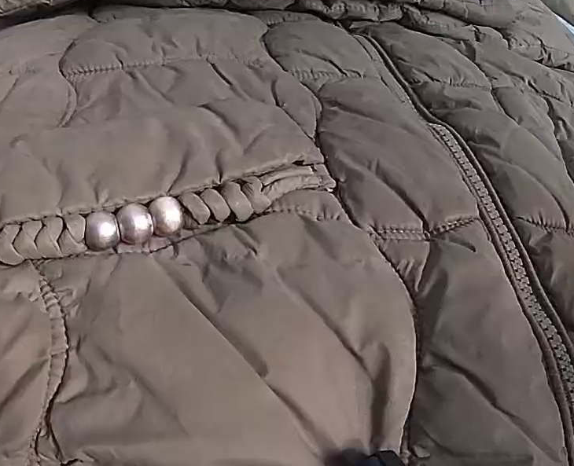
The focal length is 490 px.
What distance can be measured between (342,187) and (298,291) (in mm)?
48

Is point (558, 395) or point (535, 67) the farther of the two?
point (535, 67)

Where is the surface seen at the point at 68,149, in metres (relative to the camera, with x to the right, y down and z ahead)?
(-0.069, -0.029, 0.145)

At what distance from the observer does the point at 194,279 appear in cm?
11.9

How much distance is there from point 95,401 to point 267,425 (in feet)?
0.124

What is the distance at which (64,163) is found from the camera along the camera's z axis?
5.48 inches

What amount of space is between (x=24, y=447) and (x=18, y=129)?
118 mm

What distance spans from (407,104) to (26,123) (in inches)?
6.14

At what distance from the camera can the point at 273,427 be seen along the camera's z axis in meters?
0.097

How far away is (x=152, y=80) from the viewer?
19.1 cm

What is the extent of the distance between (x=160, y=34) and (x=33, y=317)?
176mm

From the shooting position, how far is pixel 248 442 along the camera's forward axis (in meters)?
0.094

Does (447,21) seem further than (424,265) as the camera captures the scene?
Yes

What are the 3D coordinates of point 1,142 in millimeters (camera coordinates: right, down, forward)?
(-96, -35, 146)

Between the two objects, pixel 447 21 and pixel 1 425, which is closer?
pixel 1 425

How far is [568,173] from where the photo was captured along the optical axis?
19.4 cm

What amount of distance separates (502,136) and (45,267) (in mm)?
188

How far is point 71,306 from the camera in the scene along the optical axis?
0.357 ft

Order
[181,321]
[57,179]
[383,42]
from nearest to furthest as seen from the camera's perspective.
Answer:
1. [181,321]
2. [57,179]
3. [383,42]

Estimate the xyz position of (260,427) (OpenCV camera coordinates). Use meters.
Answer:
(-0.005, 0.041, 0.097)

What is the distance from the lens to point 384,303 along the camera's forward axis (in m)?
0.124

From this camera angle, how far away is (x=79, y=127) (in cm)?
15.6

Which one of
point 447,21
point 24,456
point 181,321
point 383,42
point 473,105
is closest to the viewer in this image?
point 24,456
